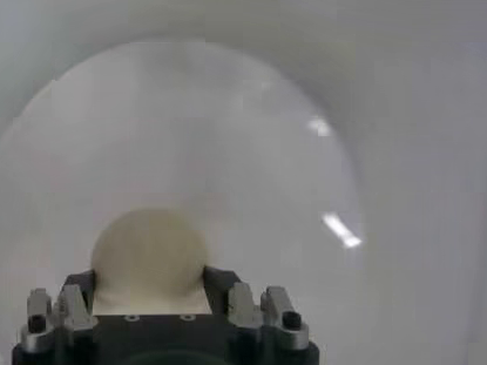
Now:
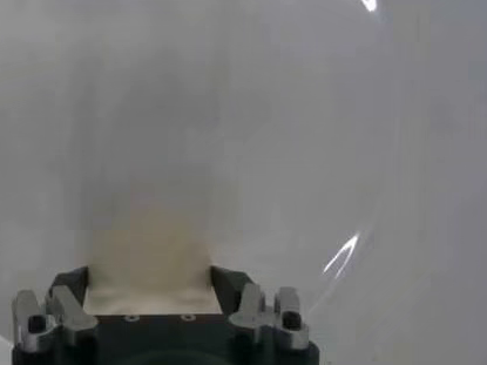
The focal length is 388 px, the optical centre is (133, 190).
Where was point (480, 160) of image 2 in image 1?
[436, 318]
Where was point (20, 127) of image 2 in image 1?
[72, 243]
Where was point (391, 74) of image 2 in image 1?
[366, 241]
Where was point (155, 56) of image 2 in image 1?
[182, 204]
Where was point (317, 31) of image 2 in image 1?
[309, 202]
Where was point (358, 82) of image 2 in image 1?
[337, 245]
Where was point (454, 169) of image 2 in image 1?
[413, 322]
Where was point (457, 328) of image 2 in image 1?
out of view
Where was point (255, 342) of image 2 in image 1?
on the gripper
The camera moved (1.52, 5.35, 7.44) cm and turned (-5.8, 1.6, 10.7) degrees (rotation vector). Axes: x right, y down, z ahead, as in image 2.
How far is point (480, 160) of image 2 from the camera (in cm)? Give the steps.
In image 1: (436, 318)
Lens distortion: too large to triangulate
Estimated depth ≈ 30.8 cm
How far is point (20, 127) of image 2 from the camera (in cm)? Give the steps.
In image 1: (72, 243)
Lens distortion: small
Without the rotation = (72, 243) rotated by (5.8, -1.6, -10.7) degrees = (69, 215)
Parallax in y = 215 − 127 = 88 px
Pixels from centre = 215 − 190 = 25 px
Depth = (focal length × move down − pixels from centre × move ahead) / parallax = (388 × 5.35 − 25 × 7.44) / 88 = (2075.8 − 186) / 88 = 1889.8 / 88 = 21.5 cm
